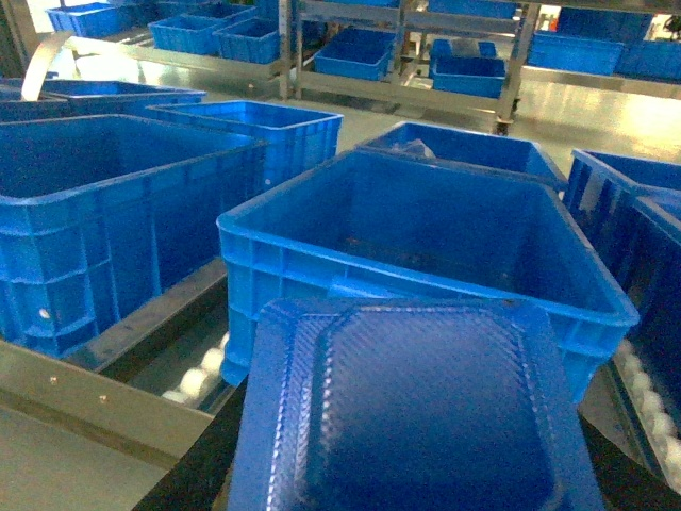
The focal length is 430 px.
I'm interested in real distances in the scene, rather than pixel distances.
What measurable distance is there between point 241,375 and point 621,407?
0.432 metres

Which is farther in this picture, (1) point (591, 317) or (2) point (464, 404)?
(1) point (591, 317)

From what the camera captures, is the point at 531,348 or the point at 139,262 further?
the point at 139,262

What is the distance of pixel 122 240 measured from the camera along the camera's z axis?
444 mm

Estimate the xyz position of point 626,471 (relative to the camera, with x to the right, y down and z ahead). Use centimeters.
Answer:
(4.3, 3.2, 6.6)

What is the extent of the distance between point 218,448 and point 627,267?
0.704 metres

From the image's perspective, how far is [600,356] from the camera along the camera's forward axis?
0.300 meters

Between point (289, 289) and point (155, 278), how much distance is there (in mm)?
239

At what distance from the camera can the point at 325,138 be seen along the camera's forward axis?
1.073m

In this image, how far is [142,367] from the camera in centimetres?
44.8

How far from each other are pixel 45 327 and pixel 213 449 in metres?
0.429

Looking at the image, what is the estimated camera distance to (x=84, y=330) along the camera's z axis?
427 mm

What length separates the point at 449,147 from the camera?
110.2cm

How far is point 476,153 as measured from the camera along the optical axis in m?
1.084

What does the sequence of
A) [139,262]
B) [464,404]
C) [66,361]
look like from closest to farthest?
[464,404], [66,361], [139,262]

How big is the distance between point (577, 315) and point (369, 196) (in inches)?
19.01

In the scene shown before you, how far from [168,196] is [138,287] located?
0.111 m

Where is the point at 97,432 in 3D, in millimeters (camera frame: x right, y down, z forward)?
(-250, 166, 423)

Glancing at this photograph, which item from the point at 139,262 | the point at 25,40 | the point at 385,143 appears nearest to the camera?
the point at 139,262

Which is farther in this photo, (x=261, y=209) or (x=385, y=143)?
(x=385, y=143)

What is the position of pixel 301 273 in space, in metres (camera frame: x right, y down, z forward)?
(-0.038, 0.006, 0.337)

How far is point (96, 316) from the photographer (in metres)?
0.433

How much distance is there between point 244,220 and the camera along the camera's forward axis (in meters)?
0.375
